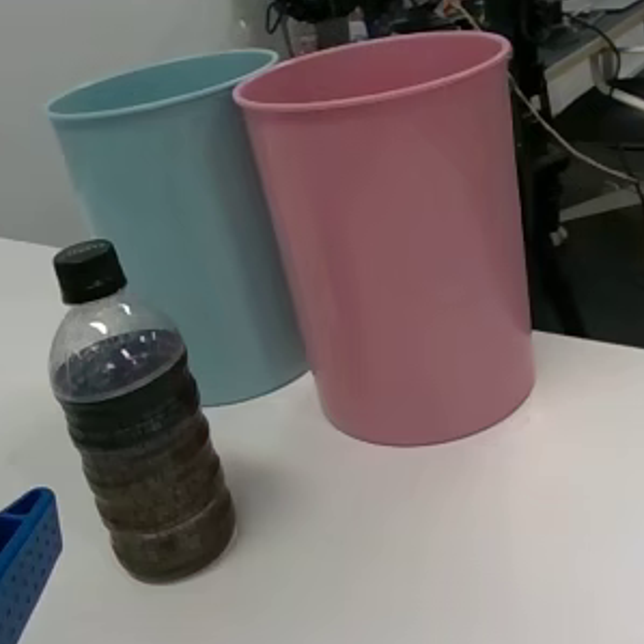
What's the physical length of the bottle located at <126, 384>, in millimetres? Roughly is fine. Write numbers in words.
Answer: One hundred eighty-four millimetres.
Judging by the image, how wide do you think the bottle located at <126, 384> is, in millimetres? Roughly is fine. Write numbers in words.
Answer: Sixty-six millimetres.
